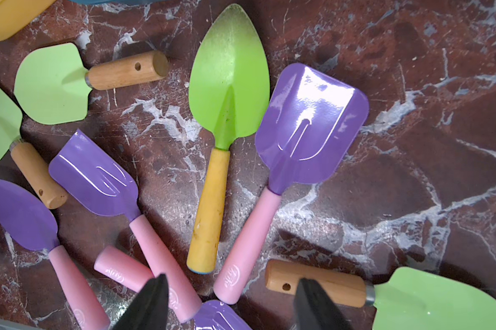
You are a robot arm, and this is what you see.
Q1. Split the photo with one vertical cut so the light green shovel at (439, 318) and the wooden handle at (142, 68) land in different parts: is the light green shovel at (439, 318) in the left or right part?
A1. right

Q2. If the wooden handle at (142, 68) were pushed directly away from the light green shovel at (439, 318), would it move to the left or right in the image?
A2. left

